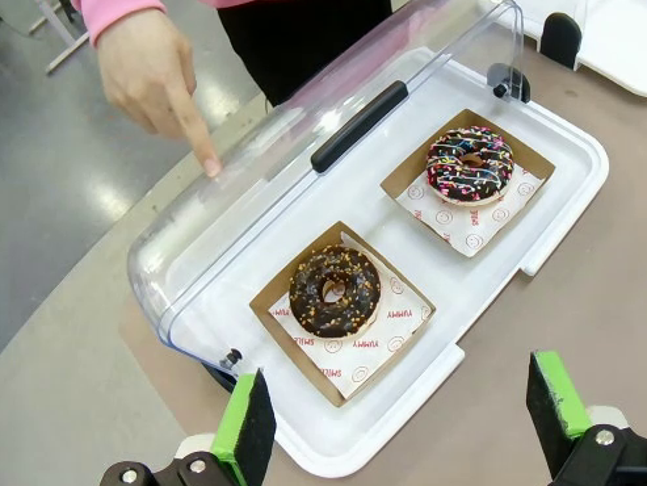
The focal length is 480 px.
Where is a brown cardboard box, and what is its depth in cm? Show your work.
Position in the image: (273, 292)
Opposite edges: (293, 361), (390, 263)
Apparent size = √((390 − 293)² + (361 − 263)²) = 138 px
Real size ≈ 13.6 cm
Depth = focal length × real size / apparent size = 480 × 13.6 / 138 = 47.3 cm
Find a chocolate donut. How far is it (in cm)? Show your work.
Position in the image: (337, 265)
Opposite edges: (289, 291), (379, 291)
Apparent size = 379 − 289 = 90 px
Real size ≈ 9.1 cm
Depth = focal length × real size / apparent size = 480 × 9.1 / 90 = 48.5 cm
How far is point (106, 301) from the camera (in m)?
1.55
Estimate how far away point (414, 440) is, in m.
0.41
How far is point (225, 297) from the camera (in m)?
0.49
